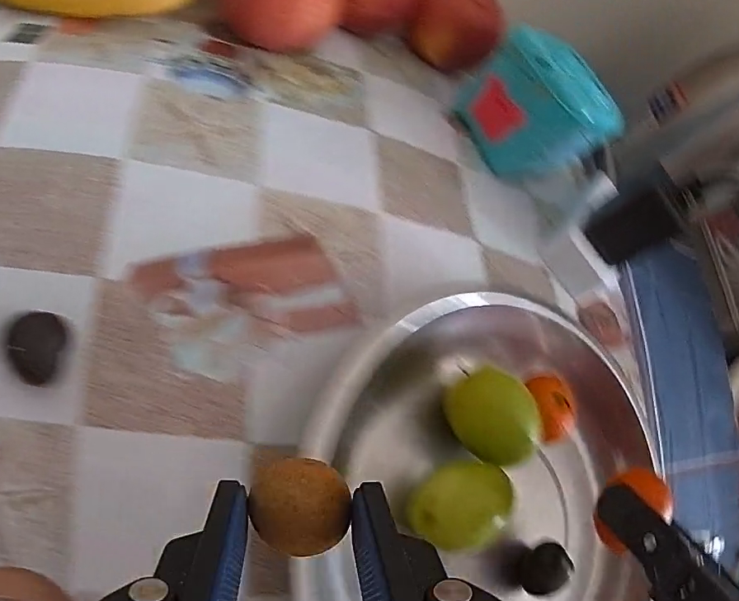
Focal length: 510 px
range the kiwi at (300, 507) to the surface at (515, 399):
13.3 centimetres.
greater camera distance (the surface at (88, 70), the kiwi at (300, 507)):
The surface at (88, 70).
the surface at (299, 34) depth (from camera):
27.0 centimetres.
